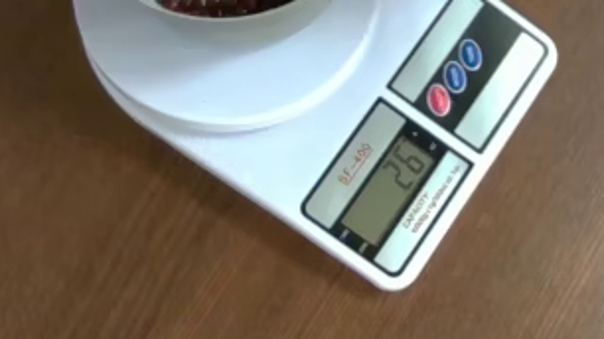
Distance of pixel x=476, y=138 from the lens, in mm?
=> 306mm
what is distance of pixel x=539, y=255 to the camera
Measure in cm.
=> 30.3cm
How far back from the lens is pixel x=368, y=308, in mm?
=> 300mm
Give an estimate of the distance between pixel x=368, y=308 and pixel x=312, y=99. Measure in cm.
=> 10.1cm
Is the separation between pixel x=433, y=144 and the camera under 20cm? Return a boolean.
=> false
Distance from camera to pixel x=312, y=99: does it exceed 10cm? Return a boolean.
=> true
